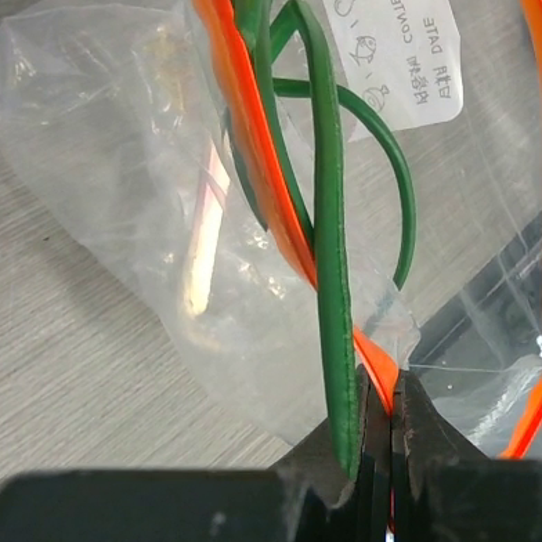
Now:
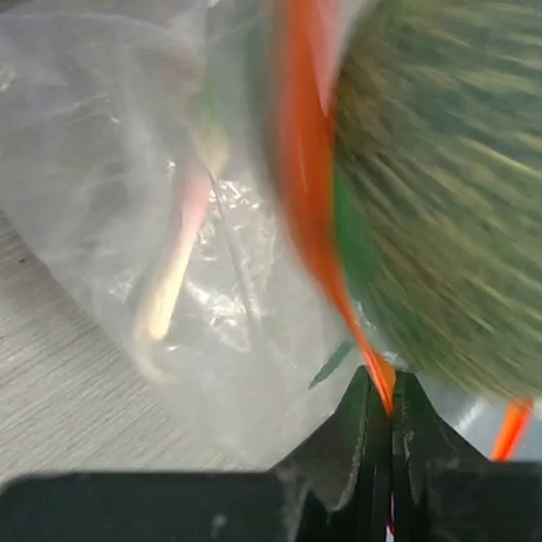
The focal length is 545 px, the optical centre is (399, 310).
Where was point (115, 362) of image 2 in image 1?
[142, 334]
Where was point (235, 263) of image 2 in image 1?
[256, 236]
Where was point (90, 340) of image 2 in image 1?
[116, 314]
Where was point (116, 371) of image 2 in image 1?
[144, 342]
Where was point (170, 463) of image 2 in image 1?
[202, 432]
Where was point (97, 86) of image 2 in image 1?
[108, 67]
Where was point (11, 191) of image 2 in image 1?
[33, 172]
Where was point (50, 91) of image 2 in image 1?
[63, 75]
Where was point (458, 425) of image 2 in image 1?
[501, 398]
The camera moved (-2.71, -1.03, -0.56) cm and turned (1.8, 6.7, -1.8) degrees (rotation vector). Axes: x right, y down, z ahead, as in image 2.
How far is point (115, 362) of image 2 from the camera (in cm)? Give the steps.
Same point in image 1: (142, 334)
Lens distortion: small
With the camera's turn undone = (142, 334) rotated by (-1.8, -6.7, 1.8) degrees = (58, 344)
Shift in x = 58 − 115 = -57 px
Pixels from centre = 58 − 399 = -341 px
Depth = (focal length × move right − pixels from centre × move ahead) / shift = (545 × (-2.71) − (-341) × (-0.56)) / (-57) = (-1476.95 − 190.96) / (-57) = -1667.91 / (-57) = 29.3 cm
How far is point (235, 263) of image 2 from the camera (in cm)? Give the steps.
Same point in image 1: (256, 236)
Lens distortion: small
With the camera's turn undone = (256, 236) rotated by (-1.8, -6.7, 1.8) degrees = (188, 245)
Shift in x = 188 − 235 = -47 px
Pixels from centre = 188 − 399 = -211 px
Depth = (focal length × move right − pixels from centre × move ahead) / shift = (545 × (-2.71) − (-211) × (-0.56)) / (-47) = (-1476.95 − 118.16) / (-47) = -1595.11 / (-47) = 33.9 cm
